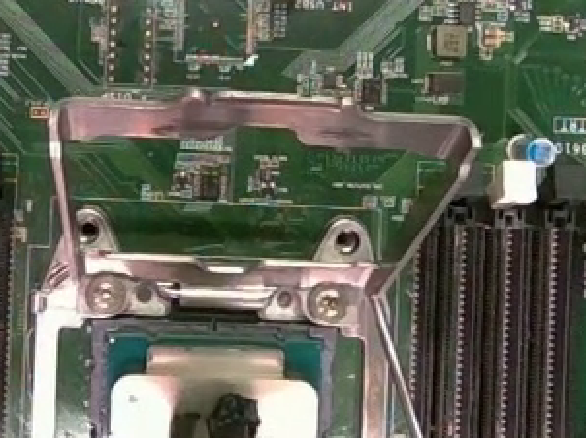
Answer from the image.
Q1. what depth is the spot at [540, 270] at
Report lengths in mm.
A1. About 177 mm.

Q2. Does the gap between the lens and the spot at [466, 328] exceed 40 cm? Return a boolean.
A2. False

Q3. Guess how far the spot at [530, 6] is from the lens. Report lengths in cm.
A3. About 17.7 cm.

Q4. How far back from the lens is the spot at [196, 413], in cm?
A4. About 16.2 cm.

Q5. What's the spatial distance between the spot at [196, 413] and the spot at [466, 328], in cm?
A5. About 6.1 cm.

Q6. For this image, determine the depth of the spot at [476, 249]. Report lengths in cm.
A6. About 17.5 cm.

